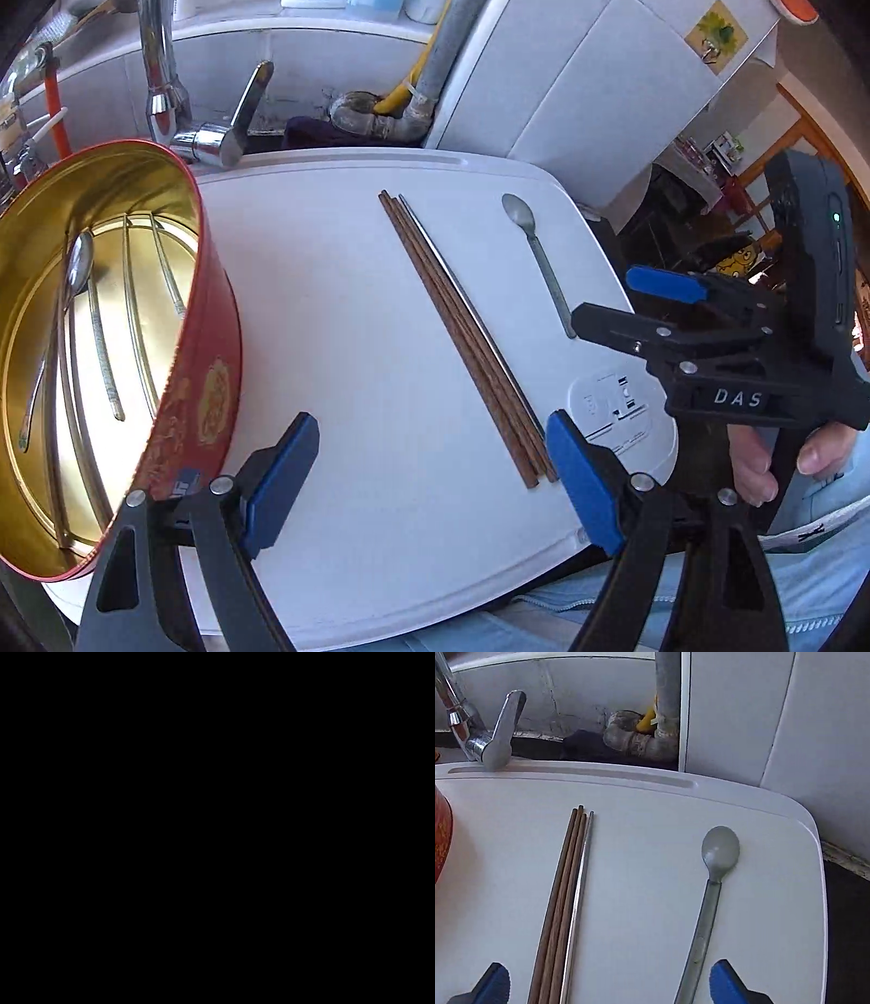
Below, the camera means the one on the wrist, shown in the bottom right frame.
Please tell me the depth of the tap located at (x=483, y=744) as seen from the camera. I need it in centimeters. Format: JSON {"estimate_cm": 30.4}
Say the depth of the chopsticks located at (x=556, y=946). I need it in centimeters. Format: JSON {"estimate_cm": 18.7}
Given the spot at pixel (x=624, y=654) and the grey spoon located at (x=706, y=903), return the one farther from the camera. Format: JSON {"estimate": "spot at pixel (x=624, y=654)"}
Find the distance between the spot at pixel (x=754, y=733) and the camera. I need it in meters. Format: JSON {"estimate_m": 0.265}
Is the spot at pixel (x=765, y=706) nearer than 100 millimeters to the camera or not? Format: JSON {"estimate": false}
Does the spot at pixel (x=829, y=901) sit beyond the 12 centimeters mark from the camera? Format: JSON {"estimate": true}
